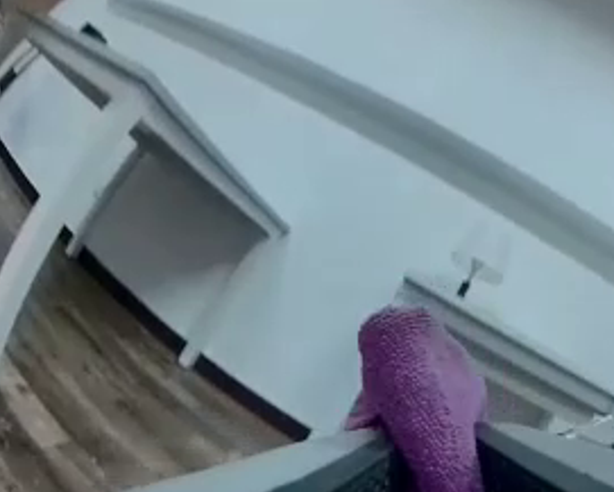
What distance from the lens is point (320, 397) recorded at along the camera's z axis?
4.360 ft

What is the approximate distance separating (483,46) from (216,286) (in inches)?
68.78

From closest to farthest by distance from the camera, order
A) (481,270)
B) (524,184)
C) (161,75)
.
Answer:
1. (481,270)
2. (524,184)
3. (161,75)

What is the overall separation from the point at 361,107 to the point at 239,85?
0.721 metres

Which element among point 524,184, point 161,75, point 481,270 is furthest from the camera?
point 161,75

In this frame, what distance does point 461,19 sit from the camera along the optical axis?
5.072 ft

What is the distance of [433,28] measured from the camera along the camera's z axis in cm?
156.0

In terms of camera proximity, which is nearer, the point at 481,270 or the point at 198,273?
the point at 481,270

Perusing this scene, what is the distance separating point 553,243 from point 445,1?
59.02 inches

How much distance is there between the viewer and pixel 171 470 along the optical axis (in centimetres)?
79.8

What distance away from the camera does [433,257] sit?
1.352m

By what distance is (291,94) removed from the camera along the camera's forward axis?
1774 mm

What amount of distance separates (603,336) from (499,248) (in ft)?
2.198

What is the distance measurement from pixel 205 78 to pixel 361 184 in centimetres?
117.7

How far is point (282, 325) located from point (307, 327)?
0.107 m

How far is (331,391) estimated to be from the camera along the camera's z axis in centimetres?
132.3

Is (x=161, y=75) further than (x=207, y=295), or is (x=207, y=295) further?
(x=161, y=75)

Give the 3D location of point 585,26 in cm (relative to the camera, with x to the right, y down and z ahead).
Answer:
(150.4, -137.1, 136.4)

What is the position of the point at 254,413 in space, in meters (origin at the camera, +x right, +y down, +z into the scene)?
(-0.242, 0.674, 1.373)

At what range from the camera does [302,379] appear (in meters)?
1.367

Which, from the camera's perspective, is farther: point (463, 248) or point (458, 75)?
point (458, 75)

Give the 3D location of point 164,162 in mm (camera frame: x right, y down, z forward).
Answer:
(-755, -428, 1843)

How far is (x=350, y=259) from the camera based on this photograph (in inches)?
56.86
